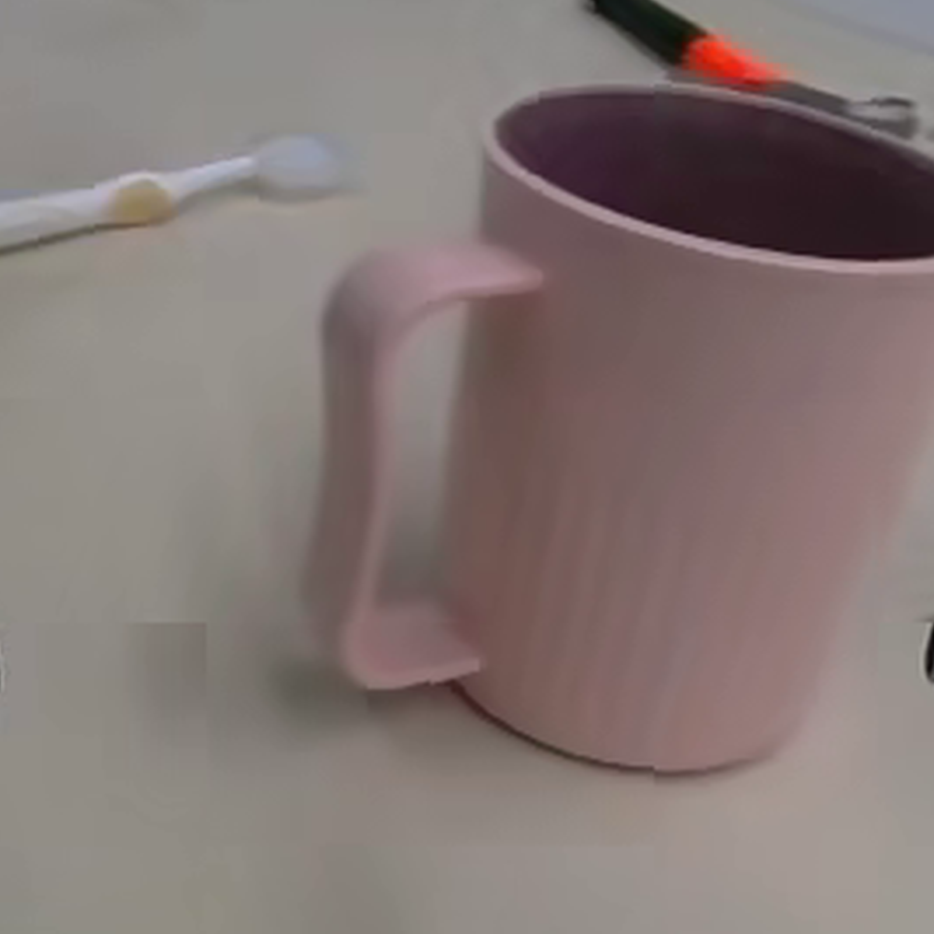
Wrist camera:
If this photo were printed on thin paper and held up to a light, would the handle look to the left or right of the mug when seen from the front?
Left
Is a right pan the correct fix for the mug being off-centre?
Yes
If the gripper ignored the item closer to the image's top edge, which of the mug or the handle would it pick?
The handle
